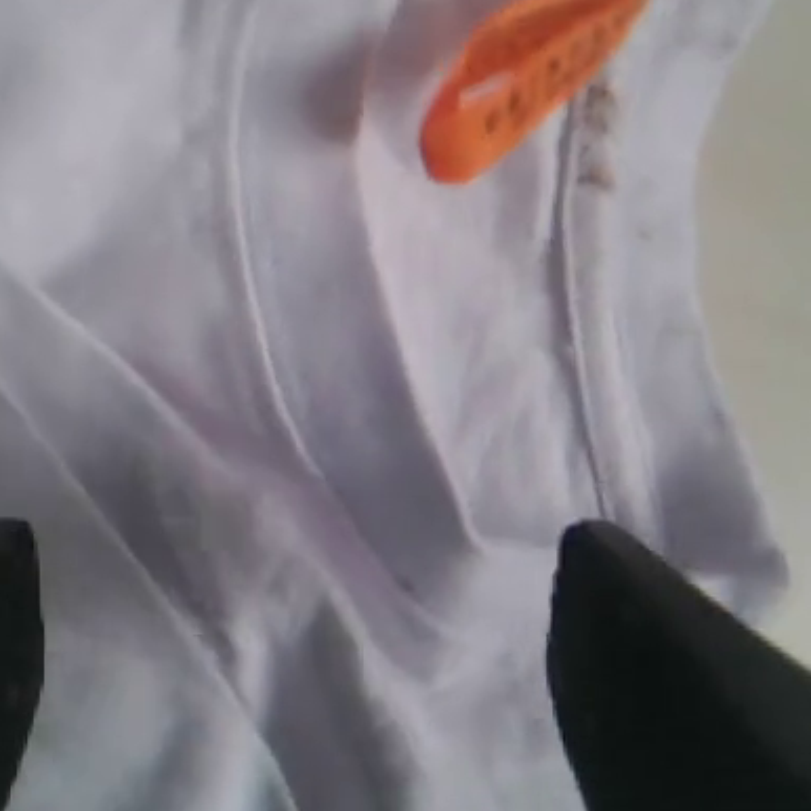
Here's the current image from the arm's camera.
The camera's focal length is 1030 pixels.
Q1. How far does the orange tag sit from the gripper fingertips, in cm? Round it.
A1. 7 cm.

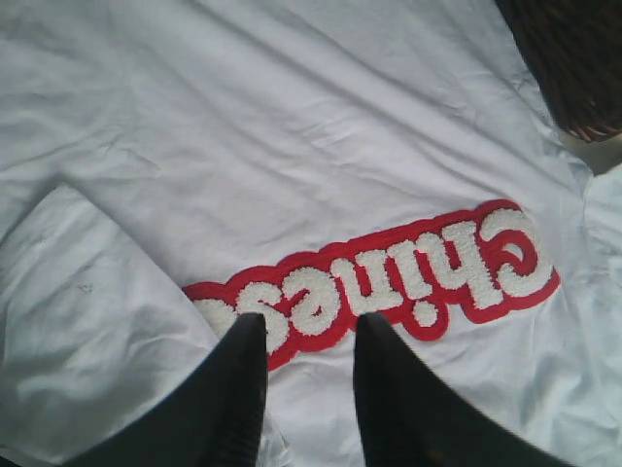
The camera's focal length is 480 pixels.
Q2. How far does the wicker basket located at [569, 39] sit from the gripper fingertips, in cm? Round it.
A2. 42 cm.

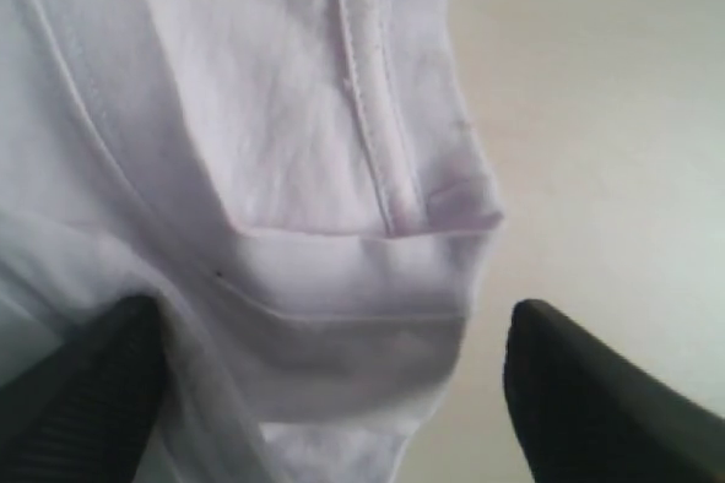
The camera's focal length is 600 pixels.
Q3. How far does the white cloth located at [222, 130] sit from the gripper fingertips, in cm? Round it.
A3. 5 cm.

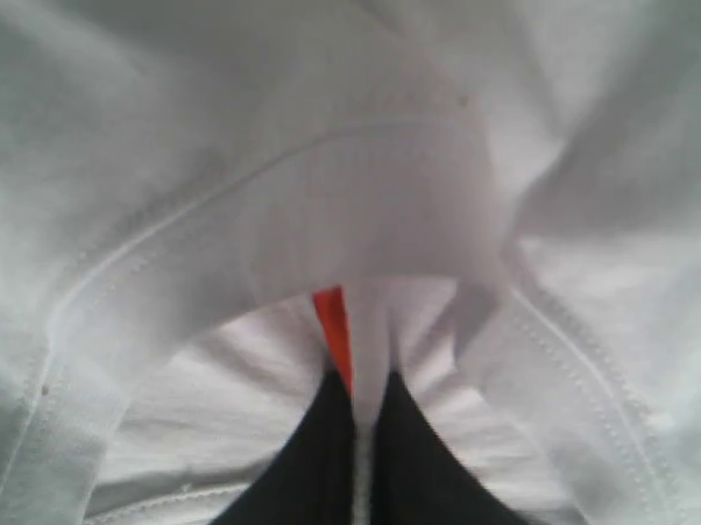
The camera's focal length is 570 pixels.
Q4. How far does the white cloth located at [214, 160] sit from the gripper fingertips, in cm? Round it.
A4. 6 cm.

